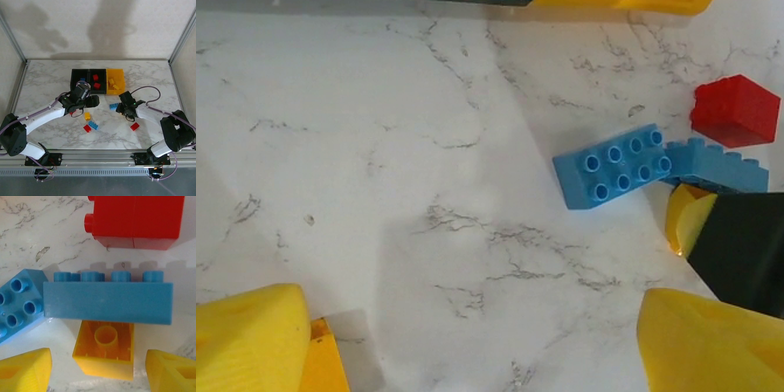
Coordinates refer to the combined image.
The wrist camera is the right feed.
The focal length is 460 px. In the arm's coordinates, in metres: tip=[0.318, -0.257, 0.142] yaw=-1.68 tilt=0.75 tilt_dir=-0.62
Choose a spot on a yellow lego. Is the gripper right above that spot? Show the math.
Yellow lego: pixel (324, 391)
Spot straight below the gripper: (359, 261)
Offset right in the image: about -0.017 m
Offset up in the image: about -0.046 m
Image right, in the arm's axes = (cos(yaw), sin(yaw)) = (cos(-1.68), sin(-1.68)) = (-0.109, -0.994)
Image up, in the arm's axes = (-sin(yaw), cos(yaw)) = (0.994, -0.109)
Move = offset right * image right + offset up * image up = -0.017 * (-0.109, -0.994) + (-0.046) * (0.994, -0.109) = (-0.044, 0.022) m
New position = tip + move = (0.318, -0.257) + (-0.044, 0.022) = (0.274, -0.235) m
Length of the move = sqrt((-0.044)^2 + 0.022^2) = 0.049 m
Lined up (within 0.02 m)? 0.049 >= 0.02, so no
